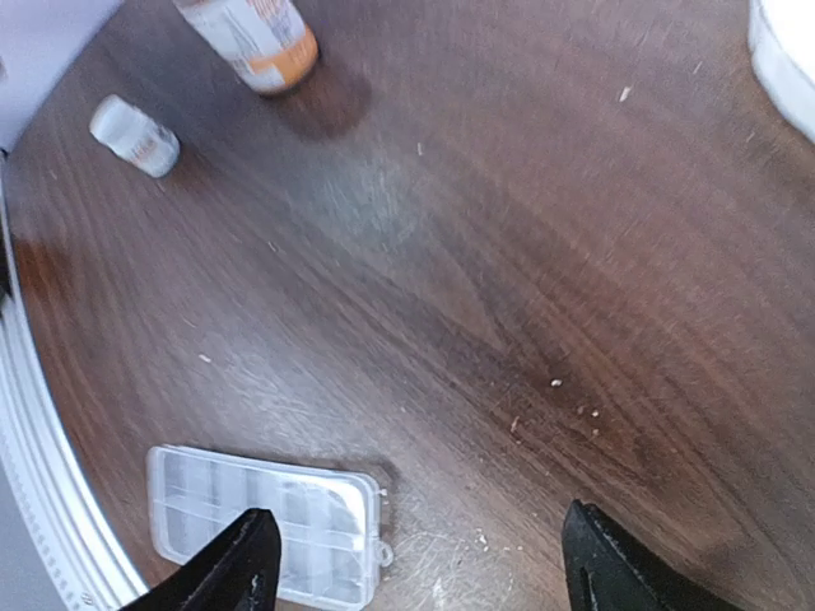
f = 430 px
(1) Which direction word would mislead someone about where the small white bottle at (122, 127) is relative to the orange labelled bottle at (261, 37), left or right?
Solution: right
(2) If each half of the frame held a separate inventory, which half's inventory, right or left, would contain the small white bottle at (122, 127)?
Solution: left
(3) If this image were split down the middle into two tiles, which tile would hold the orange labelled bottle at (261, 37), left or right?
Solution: left
